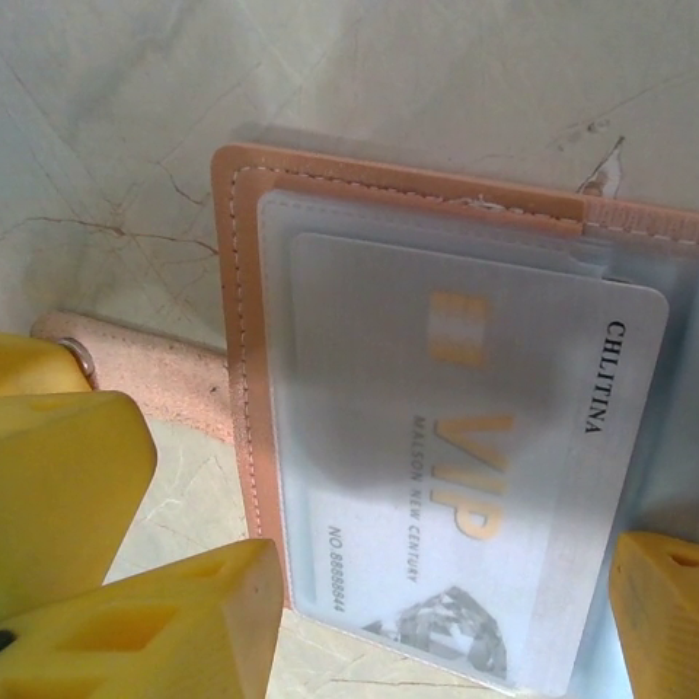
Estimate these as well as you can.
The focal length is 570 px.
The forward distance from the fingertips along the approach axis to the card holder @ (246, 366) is 2.5 centimeters.
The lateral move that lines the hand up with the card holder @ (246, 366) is 3.6 centimeters left.
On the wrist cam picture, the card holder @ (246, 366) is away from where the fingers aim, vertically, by 2.4 centimeters up.
